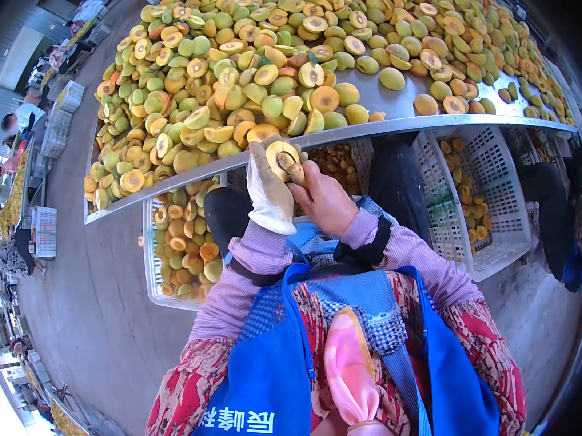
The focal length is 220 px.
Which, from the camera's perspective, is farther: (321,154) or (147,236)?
(321,154)

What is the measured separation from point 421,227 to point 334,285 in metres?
0.252

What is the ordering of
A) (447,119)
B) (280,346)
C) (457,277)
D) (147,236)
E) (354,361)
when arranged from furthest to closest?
(147,236) → (447,119) → (457,277) → (280,346) → (354,361)

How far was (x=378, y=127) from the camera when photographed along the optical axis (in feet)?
1.300

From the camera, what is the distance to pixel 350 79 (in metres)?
0.467

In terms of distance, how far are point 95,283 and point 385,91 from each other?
1.915 meters

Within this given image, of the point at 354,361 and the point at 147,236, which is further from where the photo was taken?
the point at 147,236

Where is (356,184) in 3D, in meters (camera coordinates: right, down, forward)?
(0.246, -0.124, 0.806)

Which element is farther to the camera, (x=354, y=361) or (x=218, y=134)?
(x=218, y=134)

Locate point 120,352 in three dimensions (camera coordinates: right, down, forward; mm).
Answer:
(-1212, 983, 1038)

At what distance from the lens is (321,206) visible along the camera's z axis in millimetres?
290

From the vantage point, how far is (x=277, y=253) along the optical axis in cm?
30.7

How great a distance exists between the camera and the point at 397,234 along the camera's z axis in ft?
0.910

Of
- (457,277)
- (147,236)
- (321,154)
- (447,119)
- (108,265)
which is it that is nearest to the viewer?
(457,277)

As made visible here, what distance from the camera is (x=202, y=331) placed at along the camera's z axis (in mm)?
256

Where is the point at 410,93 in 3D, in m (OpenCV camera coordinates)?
(0.306, -0.310, 0.437)

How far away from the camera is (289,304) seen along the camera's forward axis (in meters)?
0.200

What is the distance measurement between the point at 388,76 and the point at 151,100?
63.2 cm

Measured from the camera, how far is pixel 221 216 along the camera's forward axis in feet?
1.497

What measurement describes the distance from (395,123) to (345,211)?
254mm

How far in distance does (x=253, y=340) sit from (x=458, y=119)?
22.00 inches

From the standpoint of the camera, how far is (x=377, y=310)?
19.1 cm

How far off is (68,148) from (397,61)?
2.825m
